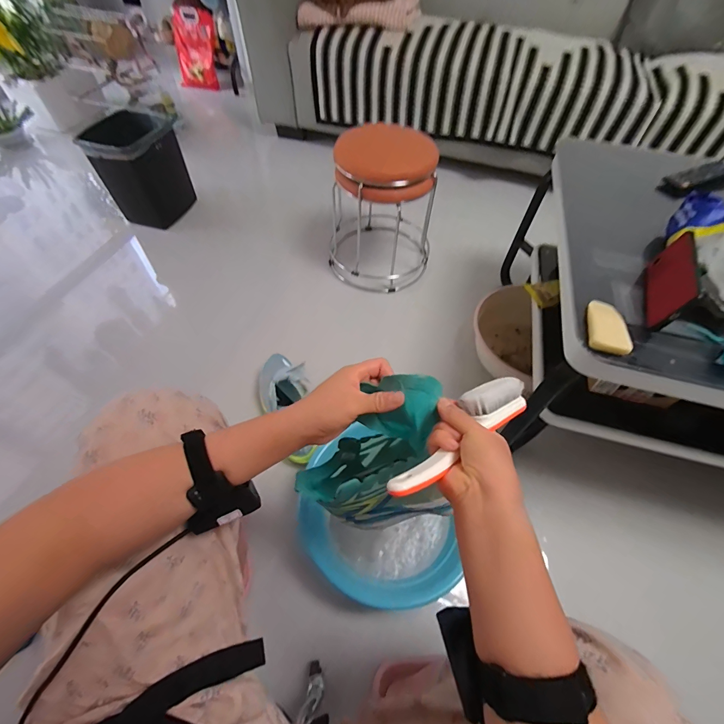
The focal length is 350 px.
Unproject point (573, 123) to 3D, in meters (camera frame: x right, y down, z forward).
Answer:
(0.751, -0.845, 1.241)

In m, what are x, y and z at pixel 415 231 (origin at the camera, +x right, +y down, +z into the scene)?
(0.185, -0.452, 1.207)

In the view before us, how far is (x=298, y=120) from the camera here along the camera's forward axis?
1.554 m

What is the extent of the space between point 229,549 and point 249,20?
177.3 centimetres

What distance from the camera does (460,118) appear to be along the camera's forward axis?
4.395 ft

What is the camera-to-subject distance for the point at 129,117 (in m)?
1.125

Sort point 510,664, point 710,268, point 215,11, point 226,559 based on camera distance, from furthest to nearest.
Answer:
point 215,11, point 710,268, point 226,559, point 510,664

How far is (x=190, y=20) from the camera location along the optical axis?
1724mm

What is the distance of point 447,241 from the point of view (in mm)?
1270

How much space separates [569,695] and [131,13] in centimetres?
266.2

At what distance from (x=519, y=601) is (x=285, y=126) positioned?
75.01 inches

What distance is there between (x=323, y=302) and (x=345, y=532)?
769mm

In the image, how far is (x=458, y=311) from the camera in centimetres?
116.3

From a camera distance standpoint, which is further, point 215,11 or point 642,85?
point 215,11

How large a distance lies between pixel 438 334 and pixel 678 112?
1.080 meters

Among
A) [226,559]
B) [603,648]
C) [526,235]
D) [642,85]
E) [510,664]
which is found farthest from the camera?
[642,85]

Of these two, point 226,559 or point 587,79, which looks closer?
point 226,559

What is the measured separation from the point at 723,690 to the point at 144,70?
2373 millimetres

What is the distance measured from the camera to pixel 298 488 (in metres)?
0.502

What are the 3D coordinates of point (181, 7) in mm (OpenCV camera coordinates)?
(-877, -1724, 1699)

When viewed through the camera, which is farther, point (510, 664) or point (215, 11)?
point (215, 11)

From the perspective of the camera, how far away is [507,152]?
1.345 metres

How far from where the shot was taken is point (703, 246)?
49.8 centimetres
